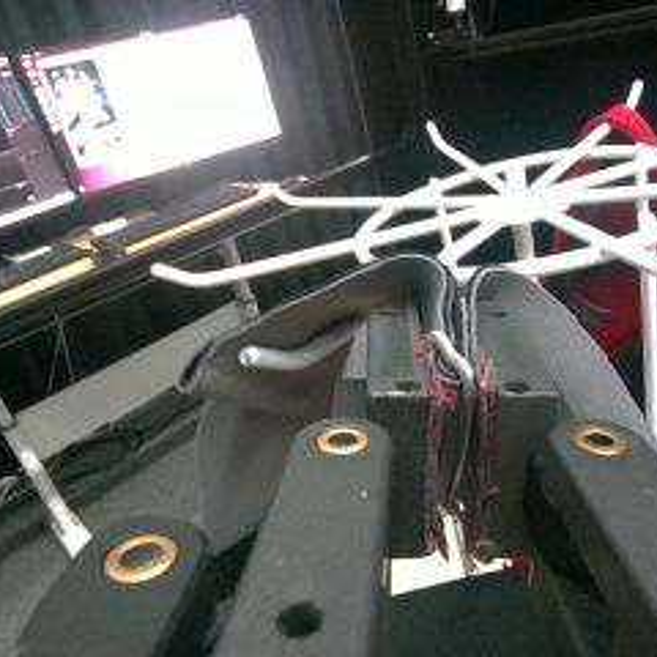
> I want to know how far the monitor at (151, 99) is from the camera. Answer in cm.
That's 158.2cm.
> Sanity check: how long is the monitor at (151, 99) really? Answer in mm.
About 611mm, I think.
